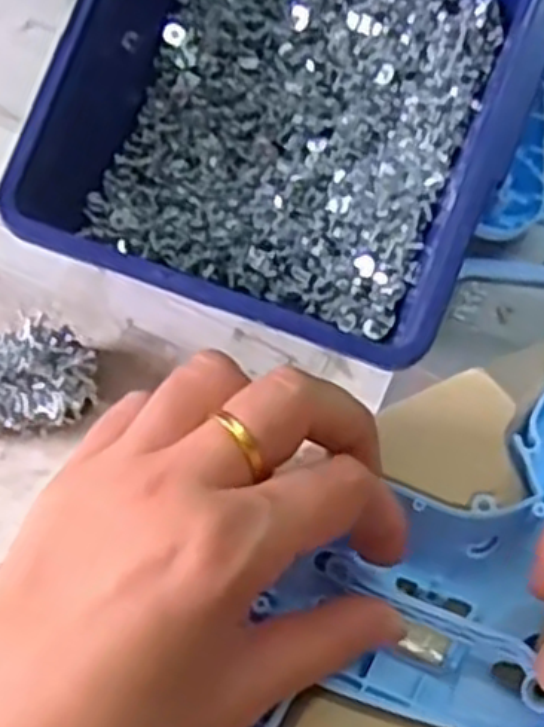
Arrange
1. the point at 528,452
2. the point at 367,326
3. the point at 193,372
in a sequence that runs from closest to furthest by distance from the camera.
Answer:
the point at 193,372 < the point at 528,452 < the point at 367,326

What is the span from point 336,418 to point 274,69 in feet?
0.513

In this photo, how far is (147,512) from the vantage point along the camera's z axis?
0.236 metres

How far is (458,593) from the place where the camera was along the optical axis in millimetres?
298

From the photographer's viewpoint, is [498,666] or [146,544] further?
[498,666]

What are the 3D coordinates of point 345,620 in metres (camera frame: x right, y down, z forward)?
(0.021, 0.073, 0.271)

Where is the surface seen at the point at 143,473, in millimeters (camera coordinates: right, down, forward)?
(-32, 28, 244)

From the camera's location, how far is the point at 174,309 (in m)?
0.362

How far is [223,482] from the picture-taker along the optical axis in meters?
0.238

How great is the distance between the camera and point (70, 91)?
13.05 inches

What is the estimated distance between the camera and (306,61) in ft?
1.181

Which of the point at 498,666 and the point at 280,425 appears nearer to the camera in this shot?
the point at 280,425

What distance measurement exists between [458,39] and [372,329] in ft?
0.348

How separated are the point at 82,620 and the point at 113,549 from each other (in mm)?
18

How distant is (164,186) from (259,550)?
17.0 cm

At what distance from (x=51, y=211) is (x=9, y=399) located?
64mm

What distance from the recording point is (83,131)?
1.121 feet

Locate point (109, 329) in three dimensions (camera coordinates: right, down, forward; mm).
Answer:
(-59, -12, 367)

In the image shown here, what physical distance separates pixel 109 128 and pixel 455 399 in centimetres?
15.5

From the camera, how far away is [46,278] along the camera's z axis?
14.58 inches

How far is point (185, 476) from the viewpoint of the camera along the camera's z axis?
0.786ft

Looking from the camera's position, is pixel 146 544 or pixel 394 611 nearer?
pixel 146 544

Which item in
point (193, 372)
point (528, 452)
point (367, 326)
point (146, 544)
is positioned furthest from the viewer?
point (367, 326)
